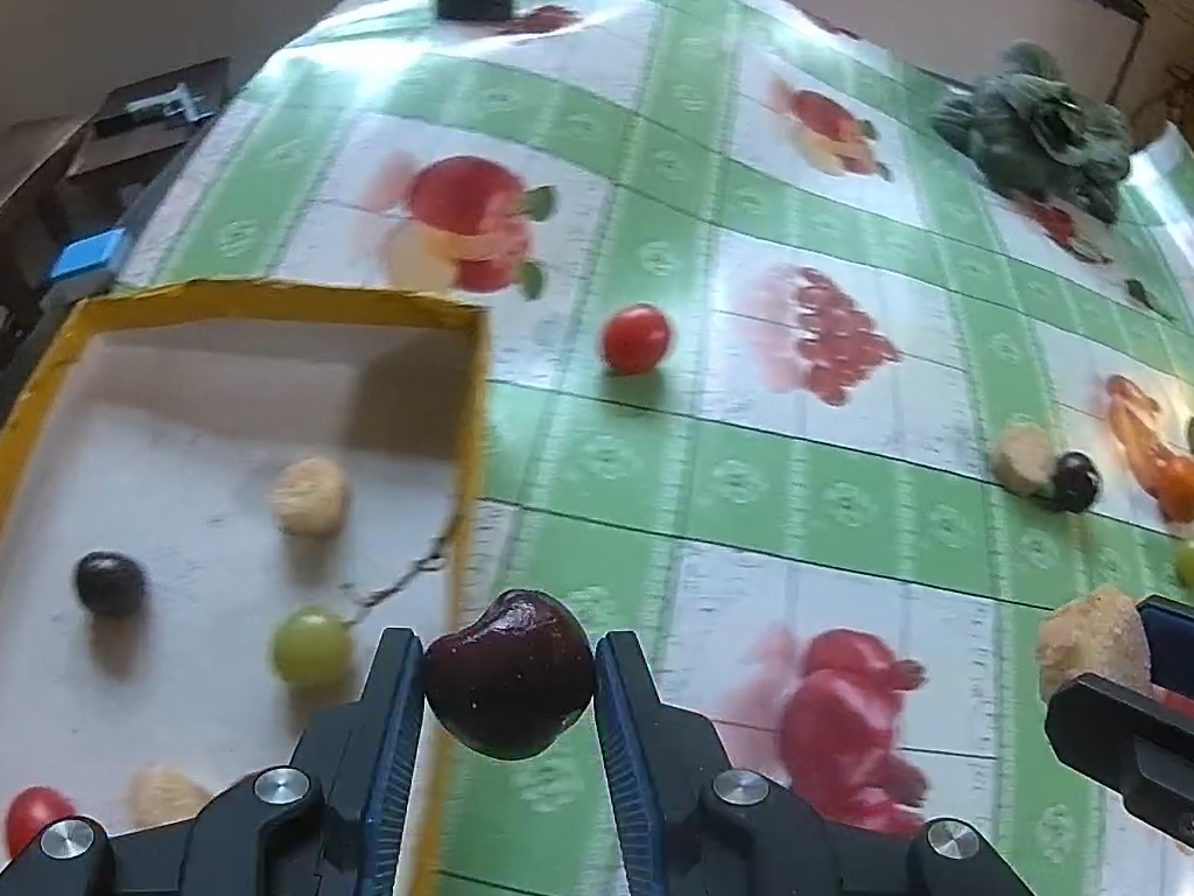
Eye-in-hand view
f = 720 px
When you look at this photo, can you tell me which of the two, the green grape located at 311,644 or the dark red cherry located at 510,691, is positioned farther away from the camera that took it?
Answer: Looks like the green grape.
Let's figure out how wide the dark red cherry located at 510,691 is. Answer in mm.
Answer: Close to 28 millimeters.
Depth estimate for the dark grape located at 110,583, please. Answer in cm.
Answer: The depth is 22.3 centimeters.
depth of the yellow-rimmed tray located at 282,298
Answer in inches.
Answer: 10.4 inches from the camera.
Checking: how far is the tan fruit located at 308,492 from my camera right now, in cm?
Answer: 24.5 centimeters or so.
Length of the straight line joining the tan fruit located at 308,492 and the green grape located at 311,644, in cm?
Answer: They're about 5.6 centimeters apart.
